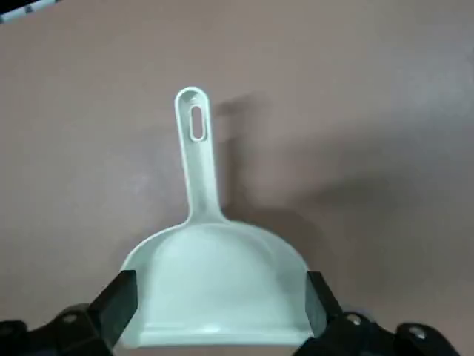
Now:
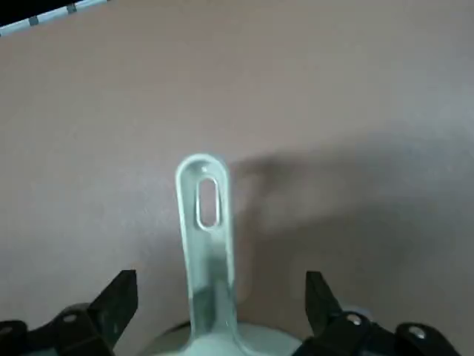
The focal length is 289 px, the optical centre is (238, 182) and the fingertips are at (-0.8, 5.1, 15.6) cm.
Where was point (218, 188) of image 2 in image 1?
[203, 112]
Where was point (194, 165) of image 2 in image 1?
[187, 94]
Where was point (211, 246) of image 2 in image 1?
[199, 154]
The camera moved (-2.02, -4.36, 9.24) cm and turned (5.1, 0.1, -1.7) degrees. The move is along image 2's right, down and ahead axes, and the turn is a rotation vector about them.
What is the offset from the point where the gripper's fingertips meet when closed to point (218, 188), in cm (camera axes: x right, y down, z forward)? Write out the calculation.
Match in image 1: (203, 112)
Lens distortion: small
With the camera's turn undone = (203, 112) rotated by (-5.1, -0.1, 1.7) degrees = (205, 138)
Disparity in y = 138 - 188 = -50 px
Pixels from centre = 138 - 182 = -44 px
Depth = (focal length * move down - pixels from centre * move ahead) / disparity = (289 * (-4.36) - (-44) * 9.24) / (-50) = (-1260.04 - (-406.56)) / (-50) = -853.48 / (-50) = 17.1 cm
Right of the camera = (x - centre x) * depth / focal length = (218 - 238) * 17.1 / 289 = -1.2 cm
Down from the camera = (y - centre y) * depth / focal length = (188 - 182) * 17.1 / 289 = 0.4 cm
From the fingertips = (right, down, depth) - fingertips = (-1.2, 0.4, 17.1) - (-0.8, 5.1, 15.6) = (-0.4, -4.7, 1.5) cm
Would the fingertips close on that exact spot? no
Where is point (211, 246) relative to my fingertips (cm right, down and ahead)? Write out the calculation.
Match in image 1: (199, 154)
Lens distortion: small
With the camera's turn undone = (199, 154) rotated by (-5.1, -0.1, 1.7) degrees = (199, 179)
Disparity in y = 179 - 246 = -67 px
Pixels from centre = 179 - 182 = -3 px
Depth = (focal length * move down - pixels from centre * move ahead) / disparity = (289 * (-4.36) - (-3) * 9.24) / (-67) = (-1260.04 - (-27.72)) / (-67) = -1232.32 / (-67) = 18.4 cm
Right of the camera = (x - centre x) * depth / focal length = (211 - 238) * 18.4 / 289 = -1.7 cm
Down from the camera = (y - centre y) * depth / focal length = (246 - 182) * 18.4 / 289 = 4.1 cm
From the fingertips = (right, down, depth) - fingertips = (-1.7, 4.1, 18.4) - (-0.8, 5.1, 15.6) = (-0.9, -1.0, 2.8) cm
Would the fingertips close on that exact spot? no
